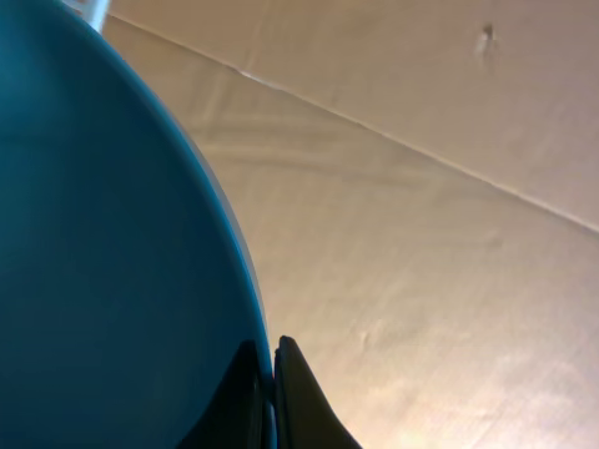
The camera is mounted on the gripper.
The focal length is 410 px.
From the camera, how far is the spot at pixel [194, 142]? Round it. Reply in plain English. The spot at pixel [194, 142] lies at roughly 0.42 m from the camera.
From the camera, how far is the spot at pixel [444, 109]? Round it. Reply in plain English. The spot at pixel [444, 109] lies at roughly 0.39 m from the camera.
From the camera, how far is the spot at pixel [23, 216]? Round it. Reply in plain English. The spot at pixel [23, 216] lies at roughly 0.14 m from the camera.
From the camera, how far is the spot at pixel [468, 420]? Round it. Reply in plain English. The spot at pixel [468, 420] lies at roughly 0.48 m from the camera.
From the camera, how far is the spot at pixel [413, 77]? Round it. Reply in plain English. The spot at pixel [413, 77] lies at roughly 0.39 m from the camera.
